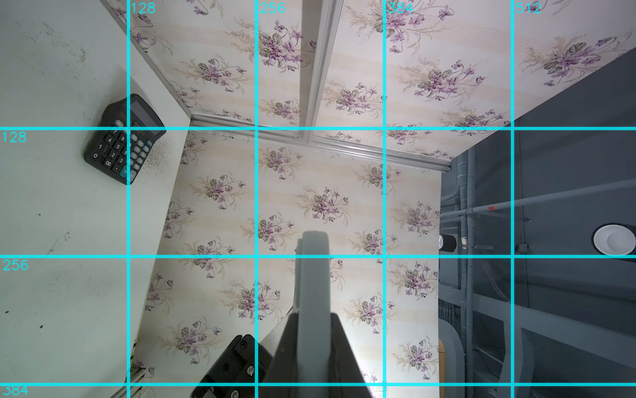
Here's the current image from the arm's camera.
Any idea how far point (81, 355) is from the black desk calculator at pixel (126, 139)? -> 398 mm.
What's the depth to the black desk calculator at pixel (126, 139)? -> 435 mm.
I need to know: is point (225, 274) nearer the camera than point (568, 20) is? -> No.
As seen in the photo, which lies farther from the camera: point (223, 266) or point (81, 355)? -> Point (223, 266).
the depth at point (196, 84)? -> 621 mm.
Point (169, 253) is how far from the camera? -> 720 mm.
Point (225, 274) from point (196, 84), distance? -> 544 mm.
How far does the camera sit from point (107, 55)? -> 397 mm.
